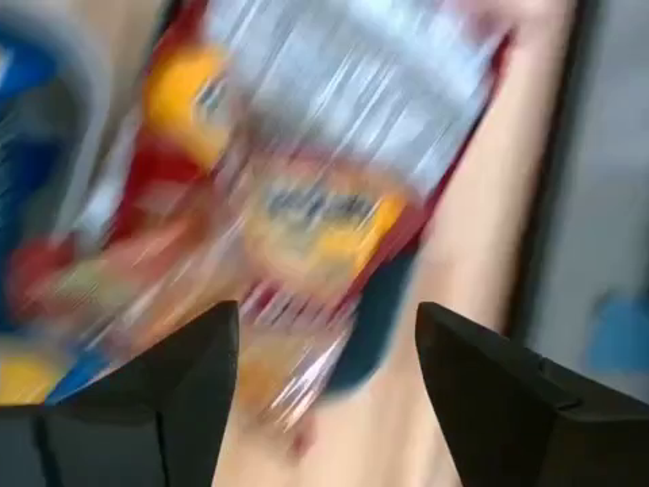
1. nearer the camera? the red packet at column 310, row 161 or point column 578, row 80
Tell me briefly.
the red packet at column 310, row 161
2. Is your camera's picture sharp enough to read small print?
No, the scene is heavily smeared by motion blur, so small print can't be read.
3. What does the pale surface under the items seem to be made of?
It seems to be made of light-coloured wood or a wood-like laminate.
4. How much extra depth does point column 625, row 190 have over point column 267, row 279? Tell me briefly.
Depth difference is 28.9 cm.
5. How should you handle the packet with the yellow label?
Grip it gently by an edge so that the wrapper doesn't tear and the contents aren't crushed.
